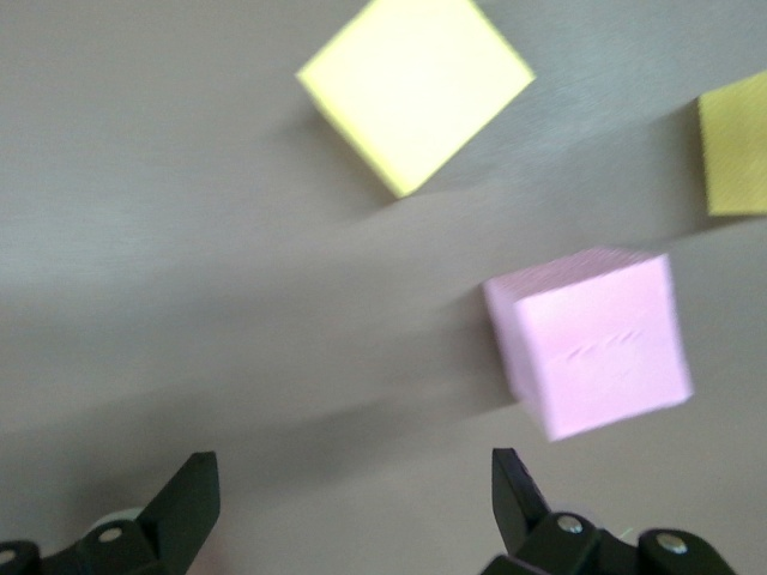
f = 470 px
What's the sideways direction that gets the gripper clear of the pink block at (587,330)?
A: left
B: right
A
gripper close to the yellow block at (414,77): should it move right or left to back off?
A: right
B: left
B
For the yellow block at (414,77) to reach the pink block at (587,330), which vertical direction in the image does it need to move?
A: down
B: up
A
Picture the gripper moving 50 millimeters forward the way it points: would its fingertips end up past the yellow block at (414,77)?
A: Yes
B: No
A
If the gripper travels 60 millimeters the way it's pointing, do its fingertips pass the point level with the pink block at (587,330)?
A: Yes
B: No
A
